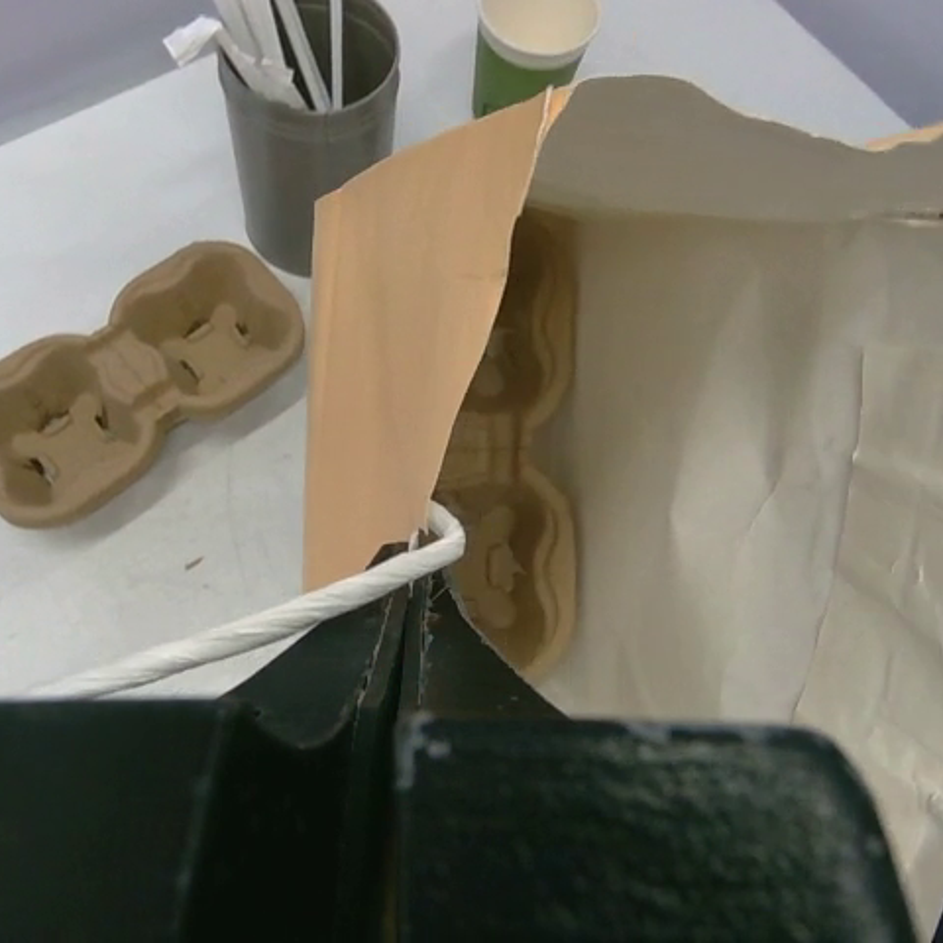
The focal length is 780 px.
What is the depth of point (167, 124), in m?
0.587
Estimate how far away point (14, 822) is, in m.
0.030
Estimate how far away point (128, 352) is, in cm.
46.5
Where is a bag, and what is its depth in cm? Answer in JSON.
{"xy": [804, 446], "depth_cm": 21.5}
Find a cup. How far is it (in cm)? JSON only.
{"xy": [293, 156], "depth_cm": 44.5}
